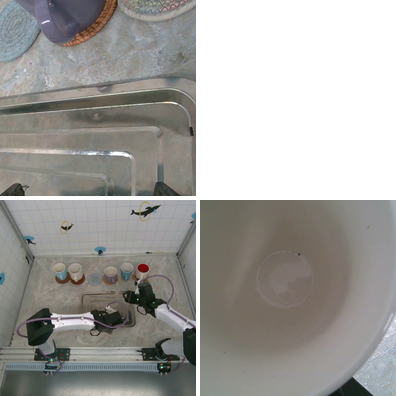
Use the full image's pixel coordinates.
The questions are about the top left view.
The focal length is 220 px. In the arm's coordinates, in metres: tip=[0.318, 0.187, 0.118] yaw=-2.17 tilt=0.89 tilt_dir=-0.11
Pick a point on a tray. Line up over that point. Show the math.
Tray: pixel (70, 119)
Going straight down, the gripper lands at: (153, 189)
Error right in the picture ≈ -0.082 m
Error up in the picture ≈ 0.071 m
Picture right, in the arm's axes = (cos(yaw), sin(yaw)) = (cos(-2.17), sin(-2.17)) = (-0.564, -0.826)
Picture up, in the arm's axes = (-sin(yaw), cos(yaw)) = (0.826, -0.564)
Move = error right × picture right + error up × picture up = -0.082 × (-0.564, -0.826) + 0.071 × (0.826, -0.564) = (0.105, 0.028) m
Goal = tip + move = (0.318, 0.187) + (0.105, 0.028) = (0.423, 0.215) m
Length of the move = √(0.105² + 0.028²) = 0.109 m
Already lined up (within 0.02 m)? 0.109 ≥ 0.02, so no
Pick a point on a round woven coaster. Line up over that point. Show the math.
Round woven coaster: pixel (15, 31)
Going straight down, the gripper lands at: (153, 189)
Error right in the picture ≈ -0.176 m
Error up in the picture ≈ 0.217 m
Picture right, in the arm's axes = (cos(yaw), sin(yaw)) = (cos(-2.17), sin(-2.17)) = (-0.564, -0.826)
Picture up, in the arm's axes = (-sin(yaw), cos(yaw)) = (0.826, -0.564)
Move = error right × picture right + error up × picture up = -0.176 × (-0.564, -0.826) + 0.217 × (0.826, -0.564) = (0.279, 0.023) m
Goal = tip + move = (0.318, 0.187) + (0.279, 0.023) = (0.597, 0.210) m
Length of the move = √(0.279² + 0.023²) = 0.280 m
Already lined up (within 0.02 m)? 0.280 ≥ 0.02, so no
